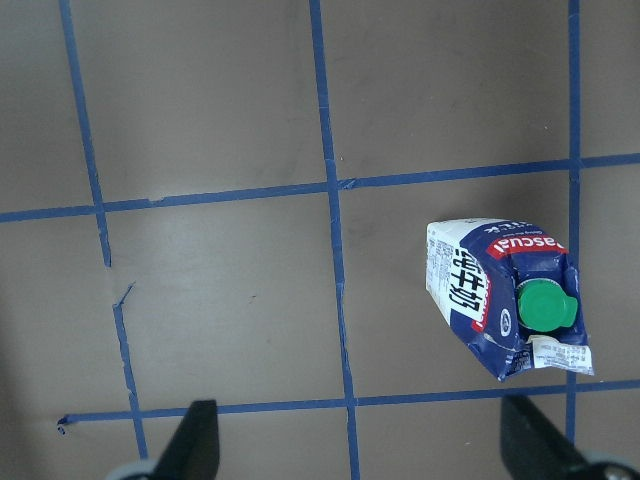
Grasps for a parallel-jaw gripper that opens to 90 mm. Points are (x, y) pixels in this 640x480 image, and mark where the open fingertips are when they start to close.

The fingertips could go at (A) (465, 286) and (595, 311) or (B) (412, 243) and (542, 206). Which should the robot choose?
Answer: A

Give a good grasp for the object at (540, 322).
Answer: [[464, 369], [591, 322]]

